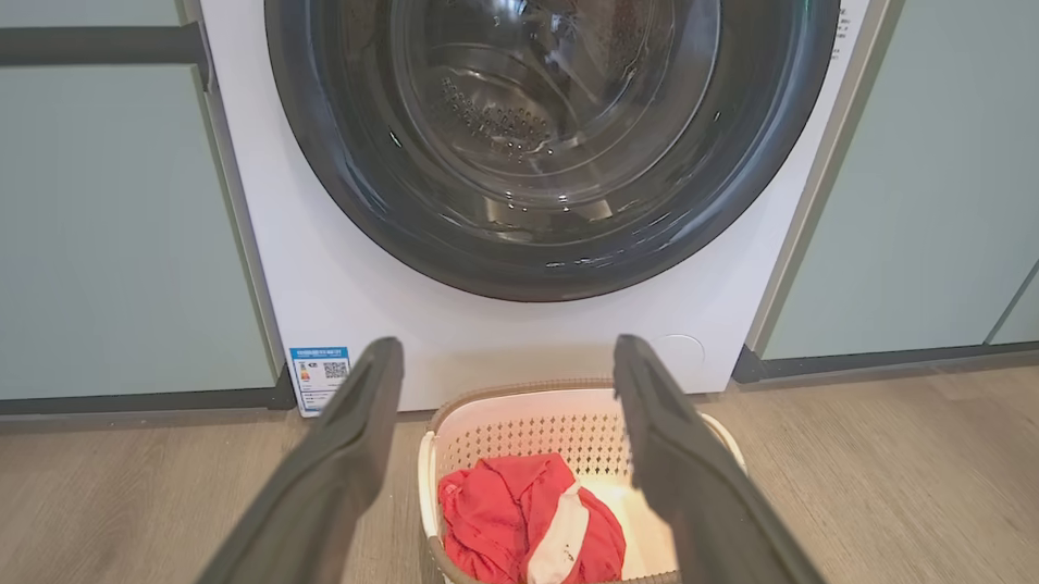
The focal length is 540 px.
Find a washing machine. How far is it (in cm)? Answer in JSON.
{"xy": [530, 85], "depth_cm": 52.4}
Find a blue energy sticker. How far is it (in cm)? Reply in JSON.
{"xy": [317, 362], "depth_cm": 65.9}
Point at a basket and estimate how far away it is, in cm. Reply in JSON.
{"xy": [558, 417], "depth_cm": 62.8}
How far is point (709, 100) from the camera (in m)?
0.52
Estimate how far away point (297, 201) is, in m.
0.54
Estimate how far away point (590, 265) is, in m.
0.58
